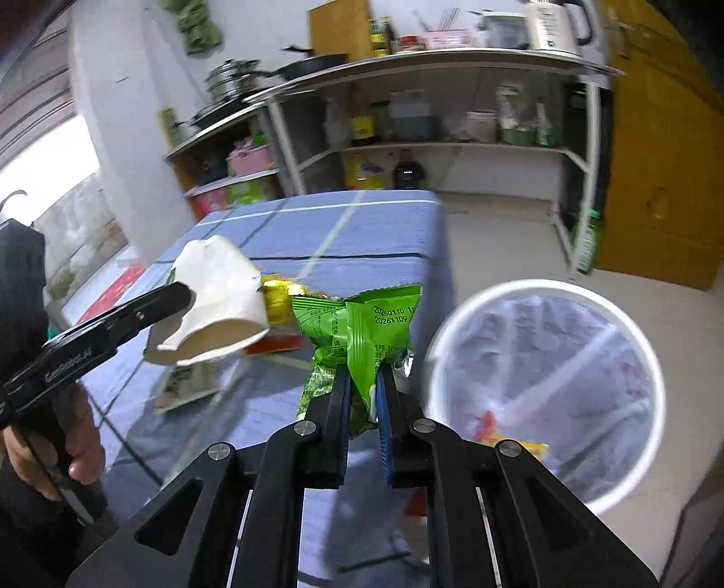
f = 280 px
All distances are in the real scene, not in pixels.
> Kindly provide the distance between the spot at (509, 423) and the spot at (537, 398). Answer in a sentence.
A string stretched from the spot at (509, 423) to the spot at (537, 398) would measure 6.0 centimetres.
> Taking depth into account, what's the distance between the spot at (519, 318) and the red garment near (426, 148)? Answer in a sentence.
I'd need a view that shows the red garment, and this one doesn't.
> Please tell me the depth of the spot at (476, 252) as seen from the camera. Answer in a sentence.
Measured from the camera, the spot at (476, 252) is 98.7 centimetres away.
